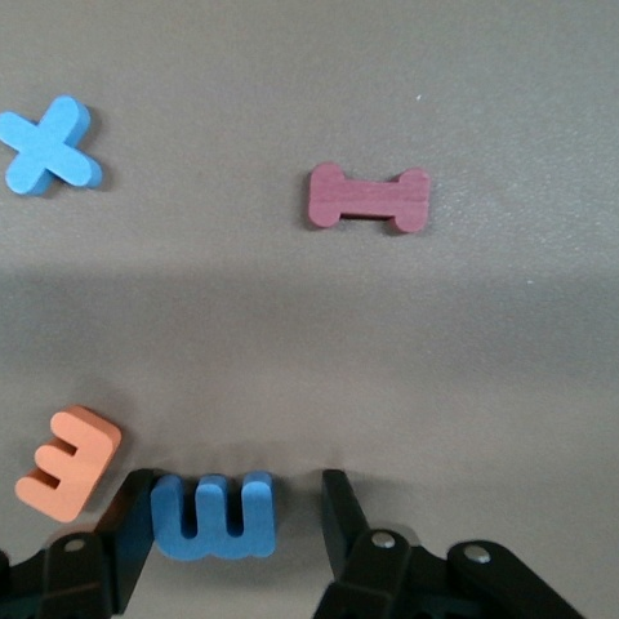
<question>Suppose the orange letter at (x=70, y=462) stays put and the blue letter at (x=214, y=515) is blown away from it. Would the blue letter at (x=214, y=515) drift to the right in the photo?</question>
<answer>yes</answer>
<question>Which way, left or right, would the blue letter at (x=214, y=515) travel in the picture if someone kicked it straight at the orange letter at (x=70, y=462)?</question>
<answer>left</answer>
